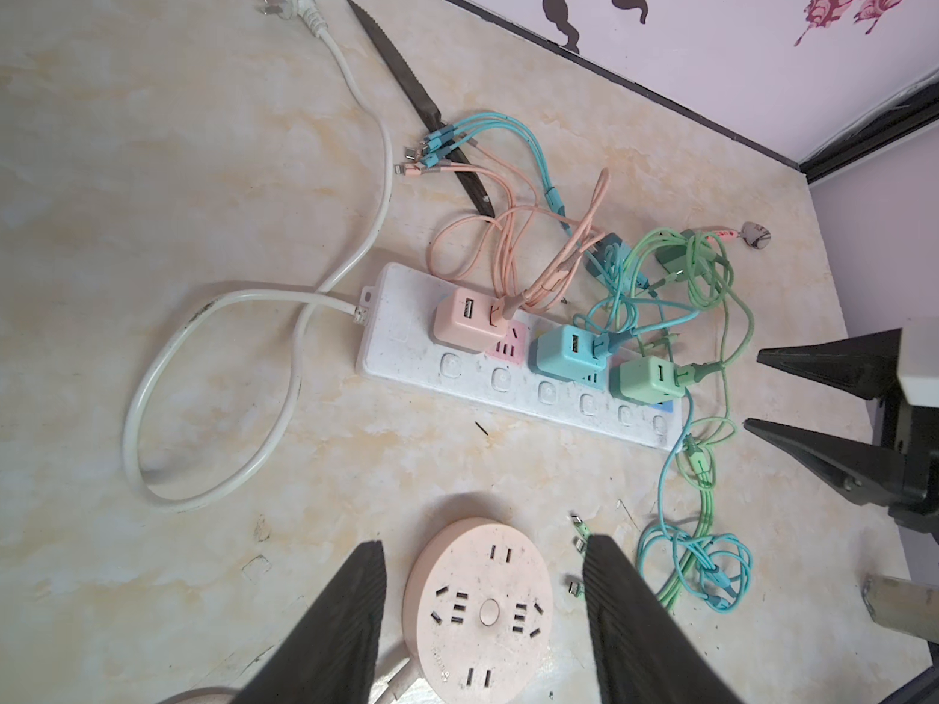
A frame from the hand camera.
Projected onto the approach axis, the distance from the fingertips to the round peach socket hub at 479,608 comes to 9.6 centimeters.
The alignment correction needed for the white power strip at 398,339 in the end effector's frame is 5.6 centimeters left and 3.9 centimeters down.
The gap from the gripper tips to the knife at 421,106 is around 36.3 centimeters.
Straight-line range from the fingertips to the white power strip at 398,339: 19.6 centimeters.
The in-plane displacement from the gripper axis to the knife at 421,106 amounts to 5.3 centimeters left and 9.6 centimeters up.
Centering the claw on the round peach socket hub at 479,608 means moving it 0.0 centimeters left and 17.7 centimeters down.
